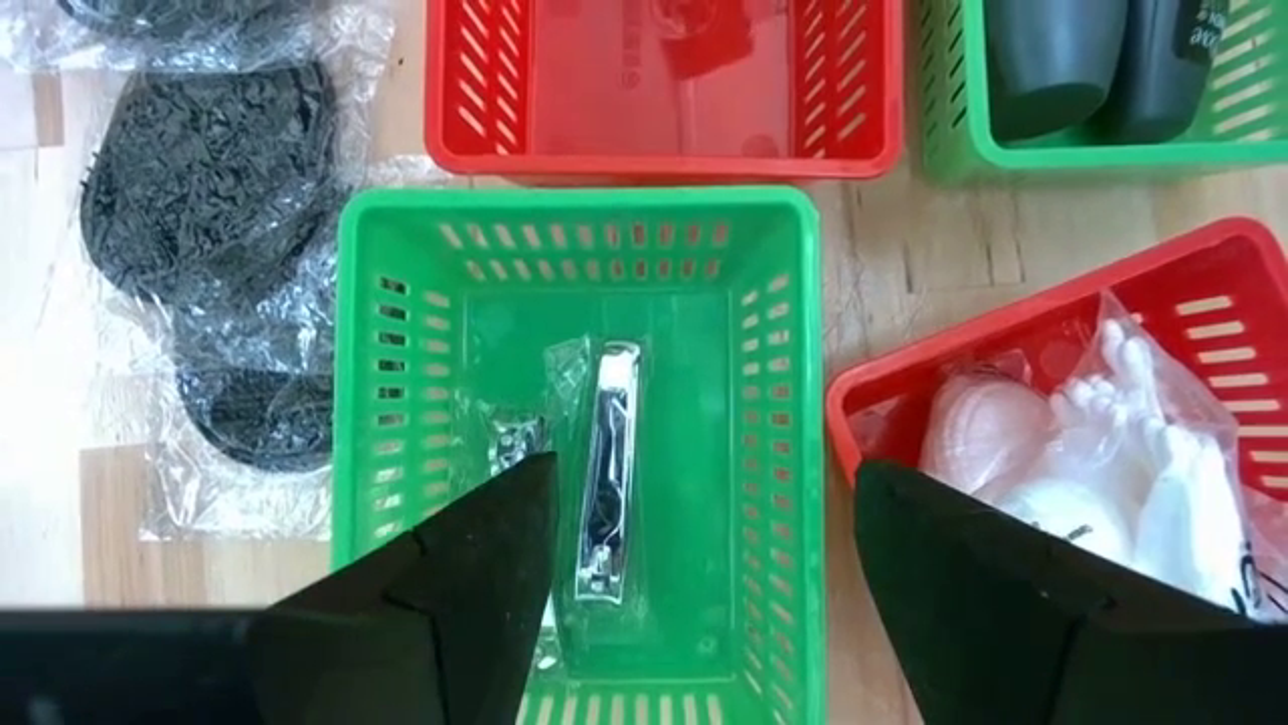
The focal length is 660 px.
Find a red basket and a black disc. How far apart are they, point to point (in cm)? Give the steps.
Red basket: pixel (610, 89), depth: about 21.1 cm
Black disc: pixel (212, 194), depth: about 19.8 cm
Offset across the image: about 12.6 cm
Depth offset = 21.1 - 19.8 = 1.3 cm
Straight-line distance = sqrt(offset across the image^2 + depth offset^2) = sqrt(12.6^2 + 1.3^2) = 12.7 cm
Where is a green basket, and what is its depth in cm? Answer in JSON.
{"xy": [486, 272], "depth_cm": 19.4}
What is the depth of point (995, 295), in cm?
21.0
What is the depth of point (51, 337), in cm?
21.0
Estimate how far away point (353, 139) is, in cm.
21.1
